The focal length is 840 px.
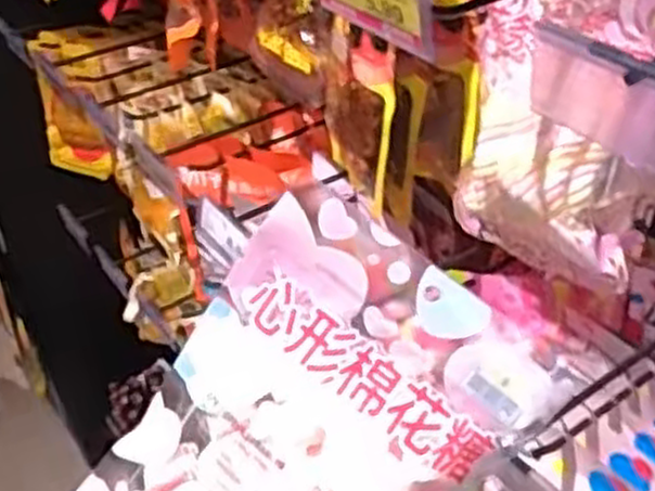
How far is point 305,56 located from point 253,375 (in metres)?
0.469

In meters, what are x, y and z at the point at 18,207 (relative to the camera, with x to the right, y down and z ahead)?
(-0.479, -0.060, 1.305)

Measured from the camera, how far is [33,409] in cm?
181.2

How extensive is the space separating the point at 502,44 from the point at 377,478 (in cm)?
33.1

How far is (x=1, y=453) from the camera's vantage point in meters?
1.747

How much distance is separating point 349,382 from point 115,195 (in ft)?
3.078

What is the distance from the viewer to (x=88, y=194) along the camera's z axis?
126.5cm

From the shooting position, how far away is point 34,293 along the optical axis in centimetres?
136.0

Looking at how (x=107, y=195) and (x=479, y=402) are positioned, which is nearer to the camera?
(x=479, y=402)

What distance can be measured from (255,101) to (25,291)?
58.0 cm

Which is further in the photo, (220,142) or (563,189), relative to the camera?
(220,142)

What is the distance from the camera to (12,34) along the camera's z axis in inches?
43.39

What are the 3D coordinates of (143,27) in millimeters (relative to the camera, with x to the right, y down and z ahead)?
(-264, -313, 1184)

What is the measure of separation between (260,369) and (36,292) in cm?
105.5

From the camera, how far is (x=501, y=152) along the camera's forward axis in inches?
23.58

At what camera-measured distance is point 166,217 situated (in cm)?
102.0

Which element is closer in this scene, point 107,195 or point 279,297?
point 279,297

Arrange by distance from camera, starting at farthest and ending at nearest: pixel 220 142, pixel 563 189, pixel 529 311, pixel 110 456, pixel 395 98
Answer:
pixel 220 142 → pixel 529 311 → pixel 395 98 → pixel 563 189 → pixel 110 456

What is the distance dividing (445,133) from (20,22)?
0.712m

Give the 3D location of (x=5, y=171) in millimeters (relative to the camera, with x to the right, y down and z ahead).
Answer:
(-490, -113, 1278)

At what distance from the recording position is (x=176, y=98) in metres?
1.006

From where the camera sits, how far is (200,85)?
3.350ft

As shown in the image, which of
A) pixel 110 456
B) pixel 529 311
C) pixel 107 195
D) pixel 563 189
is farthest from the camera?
pixel 107 195
